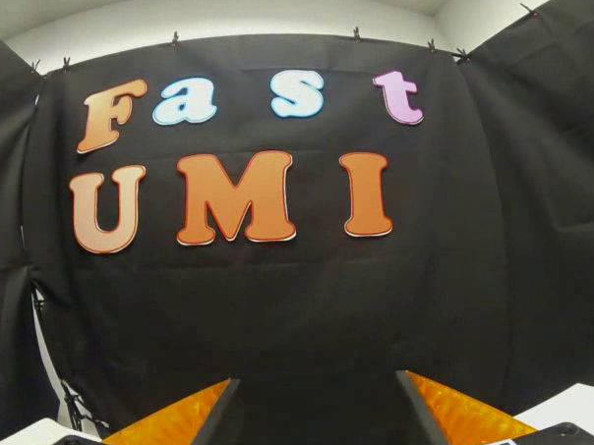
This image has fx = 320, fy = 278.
Tell me which of the black cloth wall seen at 287,319 and the spot at pixel 421,142 sits nearer to the lens. Format: JSON
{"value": "black cloth wall seen at 287,319"}
How far is the spot at pixel 335,254 from me, looking through this camera? In cm, please. Format: JSON
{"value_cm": 109.5}
What's the z-distance of the spot at pixel 71,128 from the camera? In cm, please. Format: JSON
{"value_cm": 110.4}
What is the Euclidean distance between the spot at pixel 556,290 and the black cloth wall seen at 287,319? In cm, please. Format: JSON
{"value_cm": 99.5}
Find the depth of the spot at pixel 111,296. In cm, please. Format: JSON
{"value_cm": 104.0}
Are the camera and the spot at pixel 556,290 less than 70cm apart? Format: JSON
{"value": false}
How long would a straight line from the spot at pixel 385,276 to the spot at pixel 71,128 be? In cm, please. Format: JSON
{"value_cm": 148.3}
distance from camera to the spot at pixel 385,276? In cm, please. Format: JSON
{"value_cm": 108.4}
